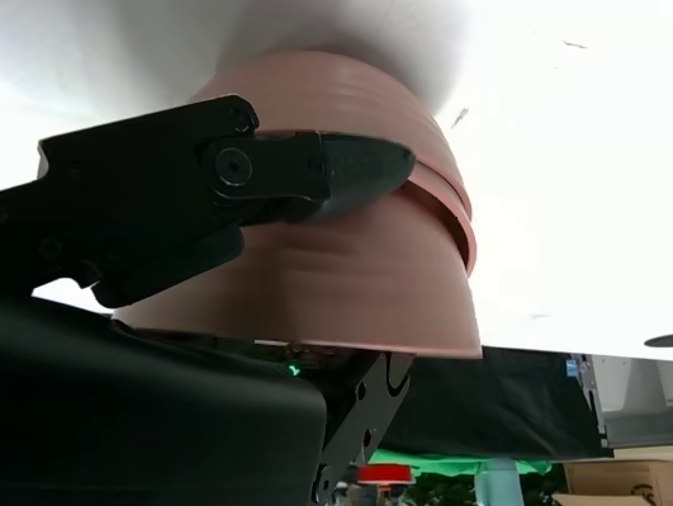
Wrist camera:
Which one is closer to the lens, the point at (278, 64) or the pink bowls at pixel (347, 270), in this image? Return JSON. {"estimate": "pink bowls at pixel (347, 270)"}
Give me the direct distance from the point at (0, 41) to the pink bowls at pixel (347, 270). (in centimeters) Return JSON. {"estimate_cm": 14.8}
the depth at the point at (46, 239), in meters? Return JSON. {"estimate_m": 0.069}
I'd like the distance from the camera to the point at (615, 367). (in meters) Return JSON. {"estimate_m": 1.519}
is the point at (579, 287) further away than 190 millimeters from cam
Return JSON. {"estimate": true}
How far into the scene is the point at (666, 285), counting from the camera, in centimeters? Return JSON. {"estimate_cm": 39.5}
